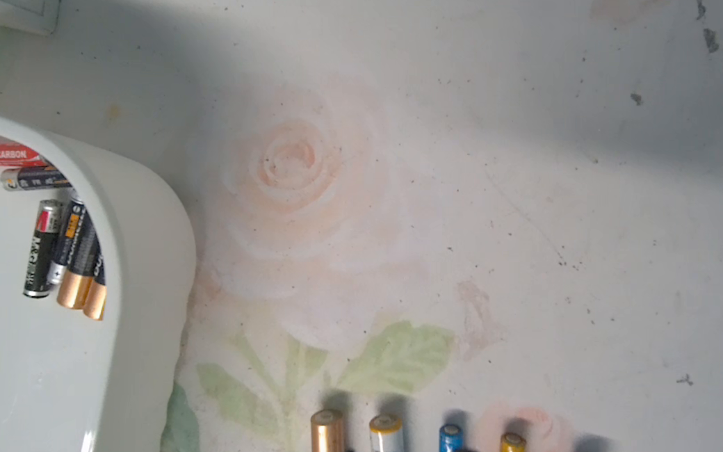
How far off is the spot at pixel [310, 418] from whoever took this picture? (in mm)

218 millimeters

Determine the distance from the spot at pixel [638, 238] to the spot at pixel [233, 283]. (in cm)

17.5 centimeters

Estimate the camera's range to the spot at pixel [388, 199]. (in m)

0.202 meters

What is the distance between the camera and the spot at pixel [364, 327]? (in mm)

209 millimeters

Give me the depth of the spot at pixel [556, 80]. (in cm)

18.2 centimeters

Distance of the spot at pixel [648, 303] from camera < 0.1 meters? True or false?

False

